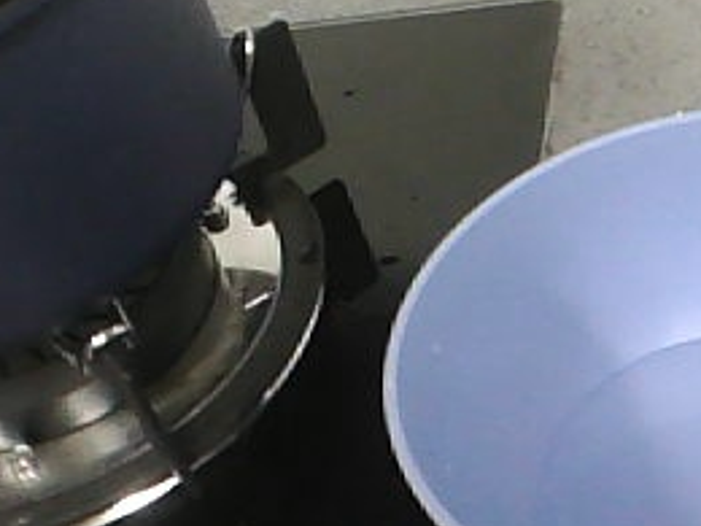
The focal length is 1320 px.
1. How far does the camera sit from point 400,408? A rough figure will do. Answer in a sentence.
The depth is 28 centimetres.
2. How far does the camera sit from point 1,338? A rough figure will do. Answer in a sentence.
The depth is 34 centimetres.
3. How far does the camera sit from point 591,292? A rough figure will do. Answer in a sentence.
The depth is 34 centimetres.
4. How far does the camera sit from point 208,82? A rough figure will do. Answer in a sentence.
The depth is 37 centimetres.
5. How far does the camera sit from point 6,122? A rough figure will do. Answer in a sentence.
The depth is 31 centimetres.
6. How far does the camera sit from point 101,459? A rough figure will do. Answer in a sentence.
The depth is 39 centimetres.
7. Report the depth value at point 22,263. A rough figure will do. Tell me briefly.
33 centimetres from the camera.
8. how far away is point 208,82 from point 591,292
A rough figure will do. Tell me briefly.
12 centimetres or so.
